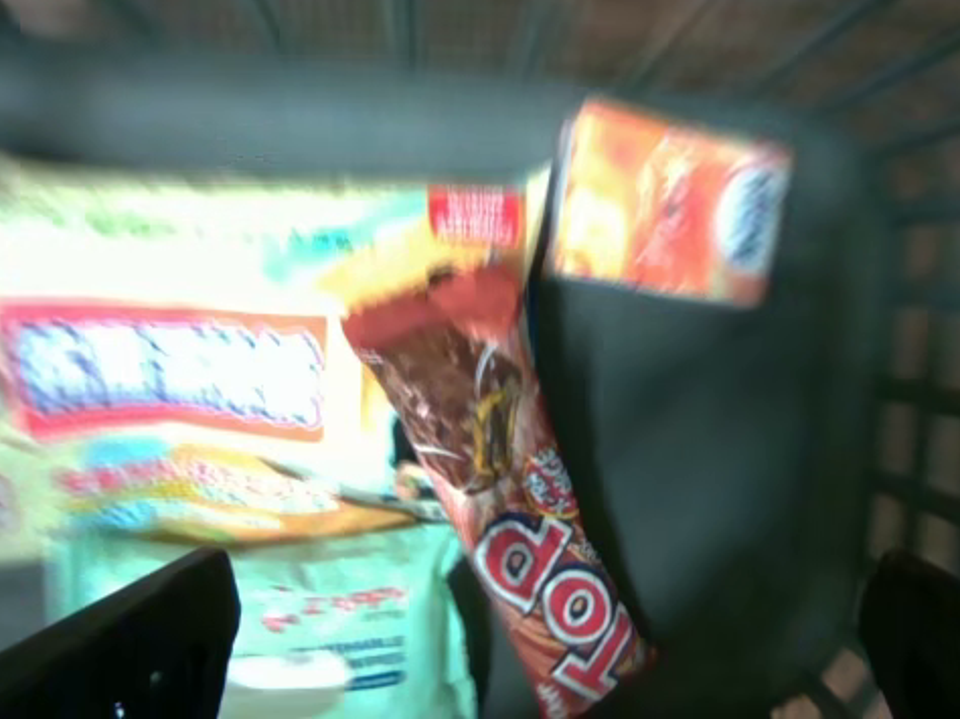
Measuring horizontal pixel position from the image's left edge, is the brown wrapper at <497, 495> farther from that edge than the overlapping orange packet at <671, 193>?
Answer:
no
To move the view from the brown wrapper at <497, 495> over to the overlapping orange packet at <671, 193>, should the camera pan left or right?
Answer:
right
